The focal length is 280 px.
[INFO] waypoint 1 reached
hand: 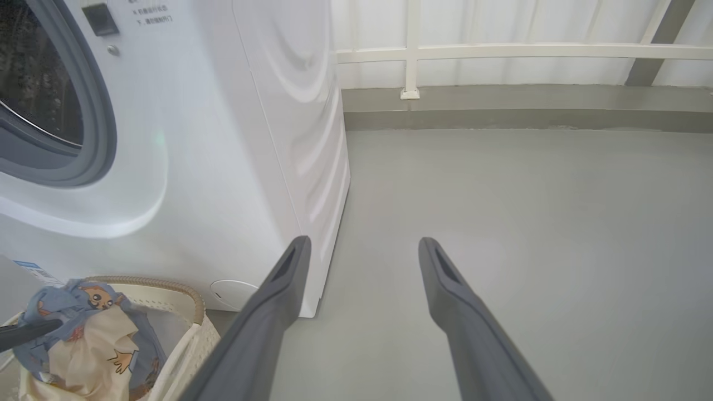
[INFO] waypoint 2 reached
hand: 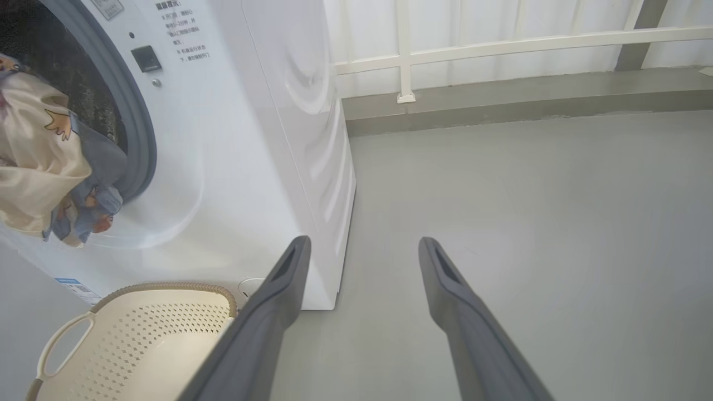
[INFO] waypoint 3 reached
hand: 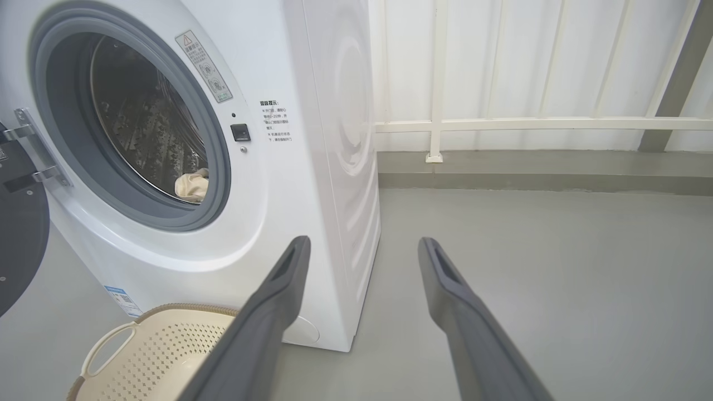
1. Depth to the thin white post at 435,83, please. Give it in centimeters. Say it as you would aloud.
One hundred eleven centimetres.
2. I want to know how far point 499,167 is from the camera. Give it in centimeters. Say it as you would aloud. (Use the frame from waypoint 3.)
One hundred twelve centimetres.
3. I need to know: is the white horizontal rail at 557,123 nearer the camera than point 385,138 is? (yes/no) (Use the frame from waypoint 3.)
Yes.
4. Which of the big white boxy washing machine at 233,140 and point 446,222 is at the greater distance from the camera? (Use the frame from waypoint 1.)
Point 446,222.
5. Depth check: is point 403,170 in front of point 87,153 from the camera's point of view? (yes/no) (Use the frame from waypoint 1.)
No.
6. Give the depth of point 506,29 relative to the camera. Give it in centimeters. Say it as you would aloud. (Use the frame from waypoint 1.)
Ninety-five centimetres.
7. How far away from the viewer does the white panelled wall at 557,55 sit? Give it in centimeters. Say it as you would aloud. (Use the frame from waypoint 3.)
Ninety-six centimetres.
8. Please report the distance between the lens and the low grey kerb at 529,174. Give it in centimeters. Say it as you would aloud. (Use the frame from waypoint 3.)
One hundred six centimetres.
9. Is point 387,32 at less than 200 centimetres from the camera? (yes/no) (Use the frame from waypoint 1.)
Yes.
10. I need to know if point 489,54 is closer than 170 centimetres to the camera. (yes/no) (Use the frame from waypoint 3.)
Yes.
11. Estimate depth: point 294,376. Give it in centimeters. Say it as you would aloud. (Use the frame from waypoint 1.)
Forty-four centimetres.
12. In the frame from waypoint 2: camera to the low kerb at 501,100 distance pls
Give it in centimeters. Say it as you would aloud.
One hundred two centimetres.
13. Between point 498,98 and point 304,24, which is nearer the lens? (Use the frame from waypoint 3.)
Point 304,24.
